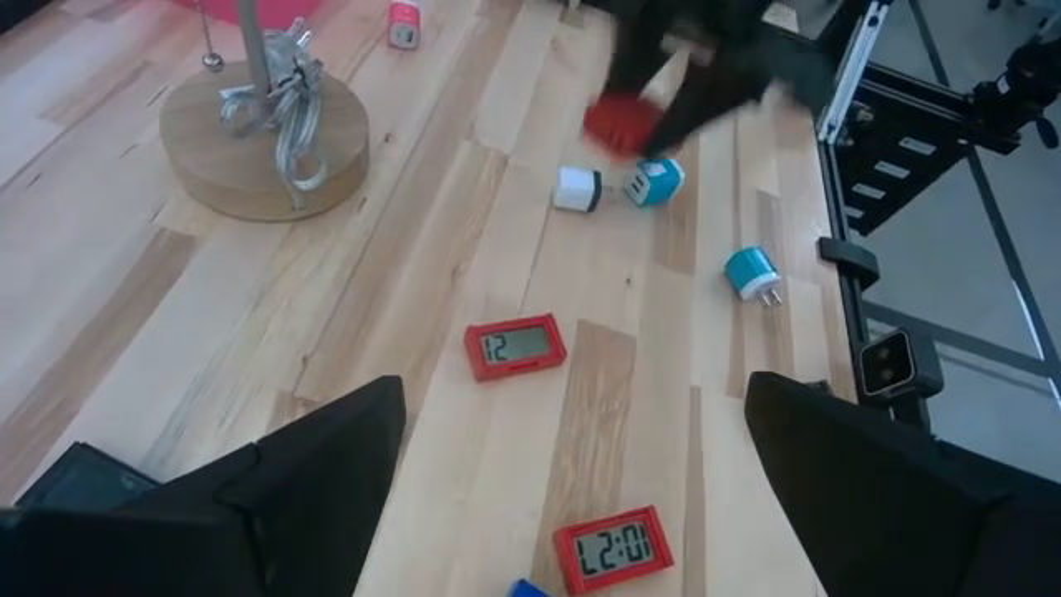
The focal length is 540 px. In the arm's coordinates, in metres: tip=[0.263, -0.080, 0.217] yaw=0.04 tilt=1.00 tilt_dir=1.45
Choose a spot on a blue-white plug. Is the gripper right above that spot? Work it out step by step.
Blue-white plug: pixel (654, 183)
Spot straight below the gripper: (454, 583)
Error right in the picture ≈ 0.141 m
Error up in the picture ≈ 0.310 m
Picture right, in the arm's axes = (cos(yaw), sin(yaw)) = (cos(0.04), sin(0.04)) = (0.999, 0.040)
Picture up, in the arm's axes = (-sin(yaw), cos(yaw)) = (-0.040, 0.999)
Move = error right * picture right + error up * picture up = 0.141 * (0.999, 0.040) + 0.310 * (-0.040, 0.999) = (0.128, 0.315) m
Goal = tip + move = (0.263, -0.080) + (0.128, 0.315) = (0.391, 0.235) m
Distance to move = sqrt(0.128^2 + 0.315^2) = 0.340 m
Lined up (within 0.02 m)? 0.340 >= 0.02, so no
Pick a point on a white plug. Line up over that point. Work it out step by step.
White plug: pixel (577, 188)
Spot straight below the gripper: (454, 583)
Error right in the picture ≈ 0.073 m
Error up in the picture ≈ 0.289 m
Picture right, in the arm's axes = (cos(yaw), sin(yaw)) = (cos(0.04), sin(0.04)) = (0.999, 0.040)
Picture up, in the arm's axes = (-sin(yaw), cos(yaw)) = (-0.040, 0.999)
Move = error right * picture right + error up * picture up = 0.073 * (0.999, 0.040) + 0.289 * (-0.040, 0.999) = (0.061, 0.292) m
Goal = tip + move = (0.263, -0.080) + (0.061, 0.292) = (0.324, 0.212) m
Distance to move = sqrt(0.061^2 + 0.292^2) = 0.298 m
Lined up before the move (within 0.02 m)? 0.298 >= 0.02, so no
